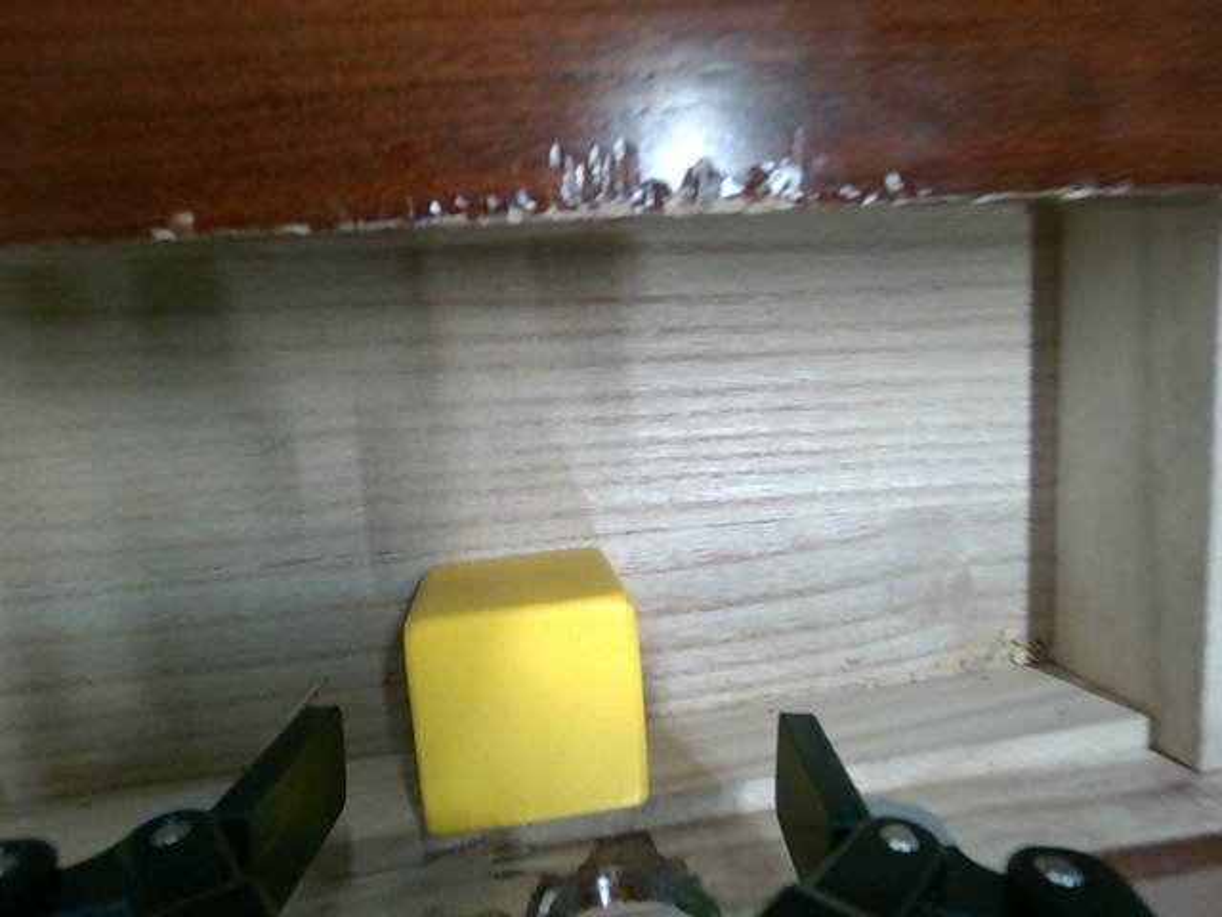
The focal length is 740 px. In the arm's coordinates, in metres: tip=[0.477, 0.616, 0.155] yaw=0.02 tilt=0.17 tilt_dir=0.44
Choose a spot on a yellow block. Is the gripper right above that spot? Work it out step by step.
Yellow block: pixel (527, 688)
Going straight down, the gripper lands at: (567, 730)
Offset right in the picture ≈ -0.009 m
Offset up in the picture ≈ 0.011 m
Picture right, in the arm's axes = (cos(yaw), sin(yaw)) = (cos(0.02), sin(0.02)) = (1.000, 0.020)
Picture up, in the arm's axes = (-sin(yaw), cos(yaw)) = (-0.020, 1.000)
Move = offset right · picture right + offset up · picture up = -0.009 · (1.000, 0.020) + 0.011 · (-0.020, 1.000) = (-0.009, 0.011) m
Goal = tip + move = (0.477, 0.616) + (-0.009, 0.011) = (0.468, 0.627) m
Length of the move = √((-0.009)² + 0.011²) = 0.014 m
Lined up (within 0.02 m)? 0.014 < 0.02, so yes
